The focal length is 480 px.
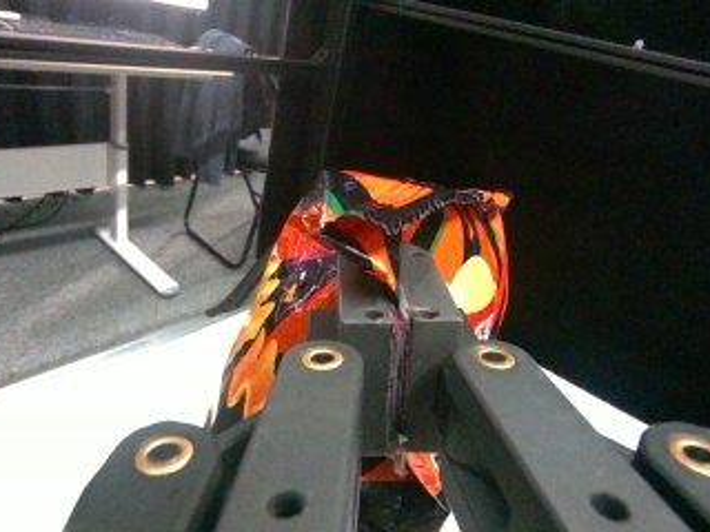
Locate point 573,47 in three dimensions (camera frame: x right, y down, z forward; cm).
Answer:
(46.4, -46.6, 104.0)

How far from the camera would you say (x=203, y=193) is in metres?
2.298

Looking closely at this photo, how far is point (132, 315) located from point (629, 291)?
1.367 metres

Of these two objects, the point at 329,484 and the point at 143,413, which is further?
the point at 143,413

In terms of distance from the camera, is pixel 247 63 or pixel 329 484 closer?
pixel 329 484

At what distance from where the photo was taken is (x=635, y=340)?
47.19 inches

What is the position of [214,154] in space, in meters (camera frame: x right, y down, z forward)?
(-0.472, -0.374, 1.587)

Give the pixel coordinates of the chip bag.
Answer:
(458, 236)

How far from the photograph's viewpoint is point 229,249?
74.64 inches

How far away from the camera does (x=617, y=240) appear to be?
1.169m

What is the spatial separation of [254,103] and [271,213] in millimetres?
374

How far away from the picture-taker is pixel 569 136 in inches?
46.16

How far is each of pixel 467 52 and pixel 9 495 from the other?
1290 mm

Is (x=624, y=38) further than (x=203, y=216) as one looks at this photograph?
No

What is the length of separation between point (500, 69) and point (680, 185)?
1.607 ft

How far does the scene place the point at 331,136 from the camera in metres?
1.447

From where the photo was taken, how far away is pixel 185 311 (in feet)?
4.974

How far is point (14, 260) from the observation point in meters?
1.548
